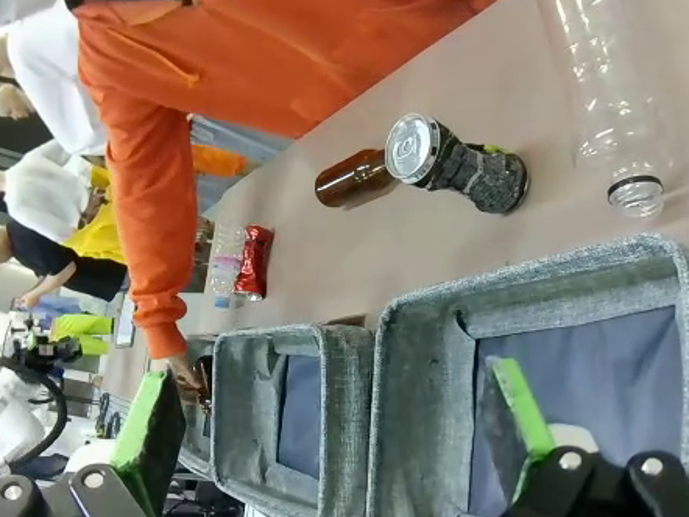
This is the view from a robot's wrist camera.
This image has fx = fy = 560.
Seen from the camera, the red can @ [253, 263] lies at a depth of 95.7 cm.
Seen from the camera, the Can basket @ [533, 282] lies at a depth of 39.2 cm.
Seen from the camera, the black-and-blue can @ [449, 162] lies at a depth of 44.6 cm.
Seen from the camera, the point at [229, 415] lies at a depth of 78.3 cm.
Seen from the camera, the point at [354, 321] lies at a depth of 70.0 cm.
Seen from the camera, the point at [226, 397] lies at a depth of 78.4 cm.
